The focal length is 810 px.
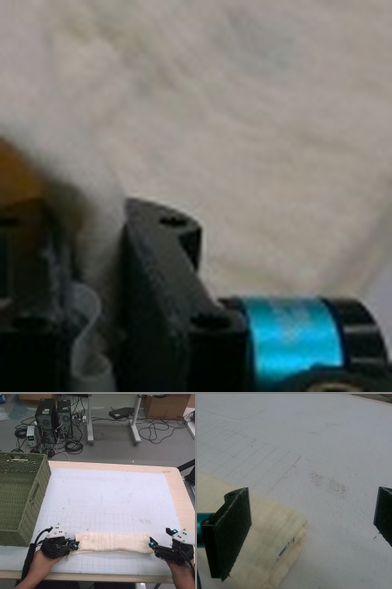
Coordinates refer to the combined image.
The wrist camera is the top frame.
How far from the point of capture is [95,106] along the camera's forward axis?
12.0 centimetres

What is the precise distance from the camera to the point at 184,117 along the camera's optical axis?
14.1cm

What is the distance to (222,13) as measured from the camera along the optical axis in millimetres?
151

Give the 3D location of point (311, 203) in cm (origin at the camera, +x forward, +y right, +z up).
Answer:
(14.1, 1.8, -0.1)

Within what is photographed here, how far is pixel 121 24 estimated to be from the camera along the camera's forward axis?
14.0cm

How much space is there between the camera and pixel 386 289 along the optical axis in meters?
0.146

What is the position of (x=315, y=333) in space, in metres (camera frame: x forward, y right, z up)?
(0.084, 0.011, -0.014)

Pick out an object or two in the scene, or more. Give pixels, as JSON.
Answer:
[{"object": "towel", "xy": [259, 65]}]

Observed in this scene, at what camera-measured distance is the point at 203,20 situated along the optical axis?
149 millimetres

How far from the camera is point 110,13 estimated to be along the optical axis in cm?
13.8

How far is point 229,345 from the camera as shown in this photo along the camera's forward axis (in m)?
0.078
